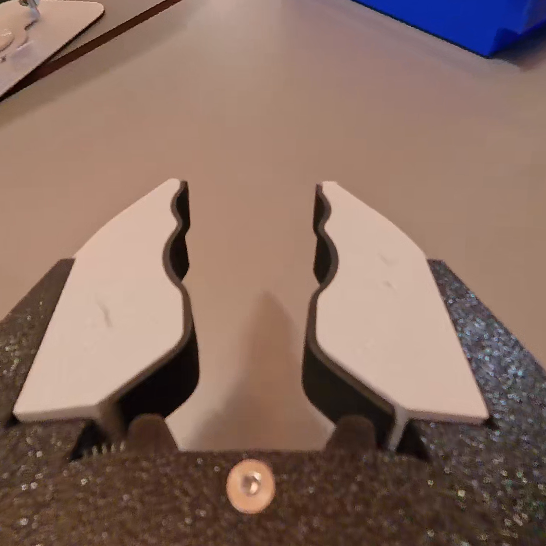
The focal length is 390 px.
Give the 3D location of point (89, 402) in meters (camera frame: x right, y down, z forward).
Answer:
(-0.029, 0.020, 0.064)

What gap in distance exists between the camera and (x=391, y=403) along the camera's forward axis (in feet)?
0.221

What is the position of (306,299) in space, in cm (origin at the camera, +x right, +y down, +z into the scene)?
(1.6, 1.0, 19.5)

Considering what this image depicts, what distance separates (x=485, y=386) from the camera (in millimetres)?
70

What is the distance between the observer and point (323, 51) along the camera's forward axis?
0.304 metres

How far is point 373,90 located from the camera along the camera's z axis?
0.271 m

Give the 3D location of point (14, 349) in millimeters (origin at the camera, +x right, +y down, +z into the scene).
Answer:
(-47, 13, 71)

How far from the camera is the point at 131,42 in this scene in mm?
349

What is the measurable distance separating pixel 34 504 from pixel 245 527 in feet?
0.084

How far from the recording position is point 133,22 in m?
0.372

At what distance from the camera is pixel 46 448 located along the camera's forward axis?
0.194ft

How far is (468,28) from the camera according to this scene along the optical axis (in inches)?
10.58

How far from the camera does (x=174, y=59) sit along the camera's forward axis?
32.2 cm
